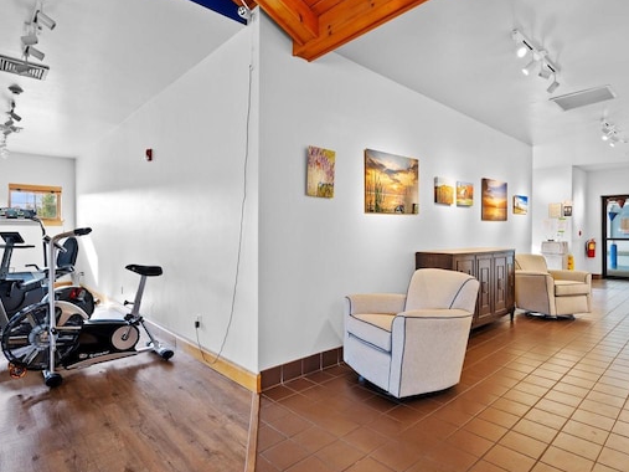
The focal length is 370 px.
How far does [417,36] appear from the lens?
324cm

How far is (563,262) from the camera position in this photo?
29.8 feet

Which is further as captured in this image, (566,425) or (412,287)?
(412,287)

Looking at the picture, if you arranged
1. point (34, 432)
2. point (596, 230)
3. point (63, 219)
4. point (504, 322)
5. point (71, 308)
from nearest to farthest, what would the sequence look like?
point (34, 432) → point (71, 308) → point (504, 322) → point (63, 219) → point (596, 230)

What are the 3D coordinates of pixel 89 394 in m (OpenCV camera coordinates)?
(-1.81, 1.27, 3.01)

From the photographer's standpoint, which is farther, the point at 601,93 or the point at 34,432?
the point at 601,93

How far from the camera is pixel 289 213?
3.20 meters

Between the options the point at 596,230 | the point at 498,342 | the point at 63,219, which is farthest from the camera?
the point at 596,230

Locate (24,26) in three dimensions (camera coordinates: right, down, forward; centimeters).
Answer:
(-245, -176, 310)

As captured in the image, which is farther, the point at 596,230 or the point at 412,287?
the point at 596,230

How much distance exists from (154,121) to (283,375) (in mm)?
3584

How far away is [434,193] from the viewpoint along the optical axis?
4.85m

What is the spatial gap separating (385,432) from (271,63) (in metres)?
2.89

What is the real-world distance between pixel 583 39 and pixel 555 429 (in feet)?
10.6

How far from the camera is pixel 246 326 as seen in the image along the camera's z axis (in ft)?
10.2

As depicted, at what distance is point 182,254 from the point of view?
404 centimetres

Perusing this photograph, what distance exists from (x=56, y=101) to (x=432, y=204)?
517 cm

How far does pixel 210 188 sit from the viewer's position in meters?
3.60

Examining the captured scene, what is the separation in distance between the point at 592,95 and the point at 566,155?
166 inches

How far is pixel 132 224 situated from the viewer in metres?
5.32

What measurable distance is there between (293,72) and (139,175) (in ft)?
9.87

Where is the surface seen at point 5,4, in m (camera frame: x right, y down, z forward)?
(-2.36, -1.77, 2.81)

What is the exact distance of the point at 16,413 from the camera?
2.71 metres
